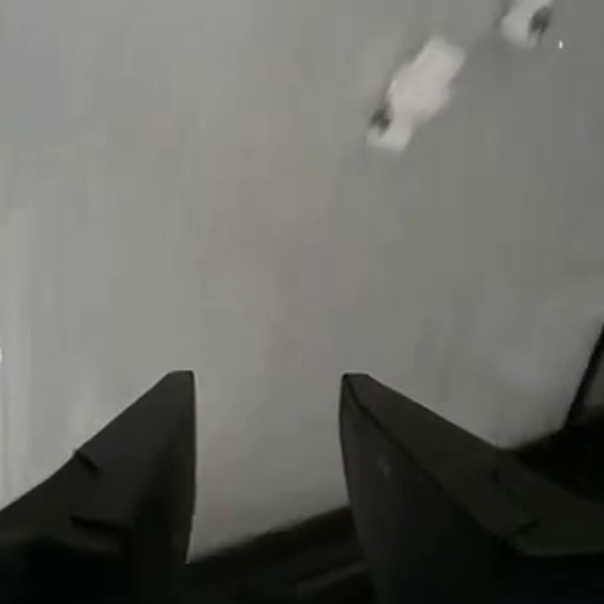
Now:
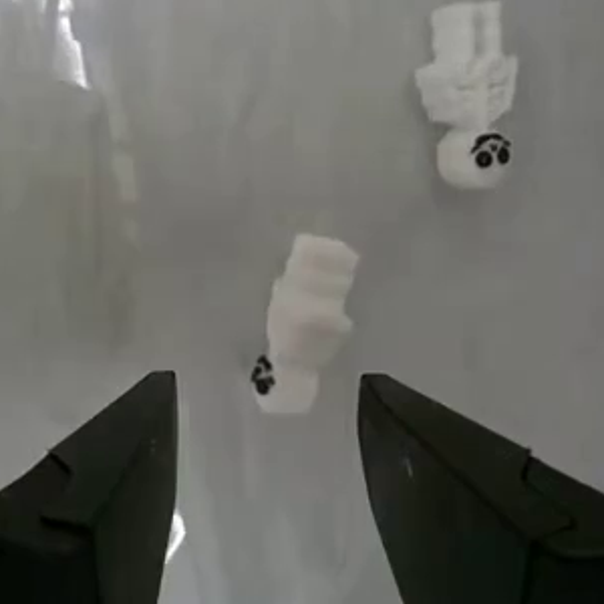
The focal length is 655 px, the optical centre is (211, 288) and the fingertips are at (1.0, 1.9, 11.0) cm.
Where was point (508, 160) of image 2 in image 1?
[548, 26]
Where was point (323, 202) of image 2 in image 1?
[434, 23]
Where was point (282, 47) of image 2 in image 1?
out of view
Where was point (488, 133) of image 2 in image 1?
[540, 10]
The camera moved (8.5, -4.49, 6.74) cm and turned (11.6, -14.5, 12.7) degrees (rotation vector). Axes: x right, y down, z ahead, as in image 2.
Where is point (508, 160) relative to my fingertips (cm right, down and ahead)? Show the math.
Same point in image 1: (548, 26)
Lens distortion: small
Without the rotation = (548, 26) rotated by (-11.6, 14.5, -12.7) degrees = (692, 49)
Shift in x = 692 − 508 = 184 px
Pixels from centre = 692 − 211 = 481 px
Depth = (focal length × move right − pixels from centre × move ahead) ÷ shift = (655 × 8.5 − 481 × 6.74) ÷ 184 = (5567.5 − 3241.94) ÷ 184 = 2325.56 ÷ 184 = 12.6 cm
Right of the camera = (x − centre x) × depth ÷ focal length = (508 − 211) × 12.6 ÷ 655 = 5.7 cm
Down from the camera = (y − centre y) × depth ÷ focal length = (160 − 288) × 12.6 ÷ 655 = -2.5 cm
From the fingertips = (right, down, depth) − fingertips = (5.7, -2.5, 12.6) − (1.0, 1.9, 11.0) = (4.7, -4.4, 1.6) cm
Would the fingertips close on that exact spot? no
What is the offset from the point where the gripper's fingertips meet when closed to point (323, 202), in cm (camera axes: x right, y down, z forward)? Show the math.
Same point in image 1: (434, 23)
Lens distortion: small
Without the rotation = (434, 23) rotated by (-11.6, 14.5, -12.7) degrees = (560, 84)
Shift in x = 560 − 323 = 237 px
Pixels from centre = 560 − 211 = 349 px
Depth = (focal length × move right − pixels from centre × move ahead) ÷ shift = (655 × 8.5 − 349 × 6.74) ÷ 237 = (5567.5 − 2352.26) ÷ 237 = 3215.24 ÷ 237 = 13.6 cm
Right of the camera = (x − centre x) × depth ÷ focal length = (323 − 211) × 13.6 ÷ 655 = 2.3 cm
Down from the camera = (y − centre y) × depth ÷ focal length = (202 − 288) × 13.6 ÷ 655 = -1.8 cm
From the fingertips = (right, down, depth) − fingertips = (2.3, -1.8, 13.6) − (1.0, 1.9, 11.0) = (1.3, -3.7, 2.6) cm
Would the fingertips close on that exact spot? no
